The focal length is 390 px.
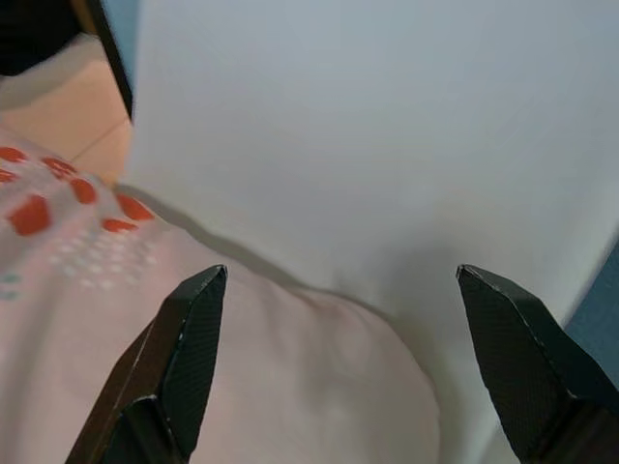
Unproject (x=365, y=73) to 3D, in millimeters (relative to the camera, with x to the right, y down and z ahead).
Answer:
(34, -96, 245)

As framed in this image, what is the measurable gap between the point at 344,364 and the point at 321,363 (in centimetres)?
1.8

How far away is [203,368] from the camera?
3.51 inches

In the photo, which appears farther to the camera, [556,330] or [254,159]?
[254,159]

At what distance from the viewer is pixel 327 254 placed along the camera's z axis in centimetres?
32.6

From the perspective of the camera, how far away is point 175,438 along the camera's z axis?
7.3cm

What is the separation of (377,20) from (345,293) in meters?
0.208

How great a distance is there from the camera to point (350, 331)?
28.2 centimetres

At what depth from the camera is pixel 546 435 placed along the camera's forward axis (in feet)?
0.235

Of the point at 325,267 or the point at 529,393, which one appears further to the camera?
the point at 325,267

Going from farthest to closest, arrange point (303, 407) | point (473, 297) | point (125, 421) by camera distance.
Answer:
1. point (303, 407)
2. point (473, 297)
3. point (125, 421)

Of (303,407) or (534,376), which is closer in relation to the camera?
(534,376)

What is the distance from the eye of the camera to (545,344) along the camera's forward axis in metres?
0.075

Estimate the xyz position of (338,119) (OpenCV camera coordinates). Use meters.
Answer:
(0.020, -0.073, 0.267)

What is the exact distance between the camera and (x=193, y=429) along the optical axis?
0.081m

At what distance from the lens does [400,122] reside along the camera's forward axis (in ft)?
0.818

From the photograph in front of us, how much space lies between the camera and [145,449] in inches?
2.77

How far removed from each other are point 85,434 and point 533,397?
8.2 centimetres

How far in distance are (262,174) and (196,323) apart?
24.3 cm

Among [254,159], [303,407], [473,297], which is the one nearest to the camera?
[473,297]

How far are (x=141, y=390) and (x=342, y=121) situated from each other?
0.228m

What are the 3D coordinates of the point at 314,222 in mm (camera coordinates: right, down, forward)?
(4, -3, 317)

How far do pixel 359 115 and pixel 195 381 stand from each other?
0.213 m
